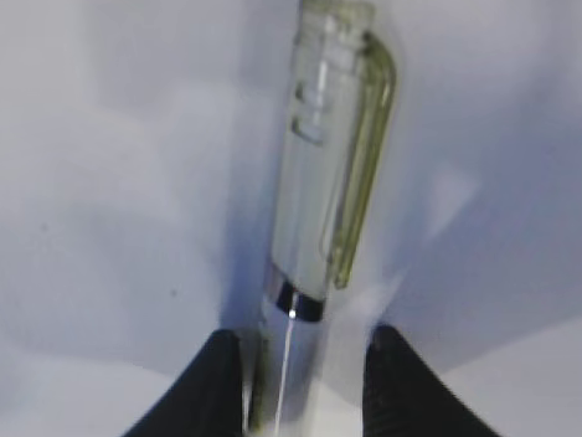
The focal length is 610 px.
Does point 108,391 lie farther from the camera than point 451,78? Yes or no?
Yes
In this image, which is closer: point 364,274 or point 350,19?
Looking at point 364,274 and point 350,19, the camera sits closer to point 350,19.
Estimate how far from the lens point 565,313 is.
The camera sees point 565,313 at a depth of 11.1 cm.
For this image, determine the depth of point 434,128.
The range from the camera to point 434,128 is 9.7 cm.
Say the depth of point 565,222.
From where the picture was taken, point 565,222 is about 10.2 cm away.
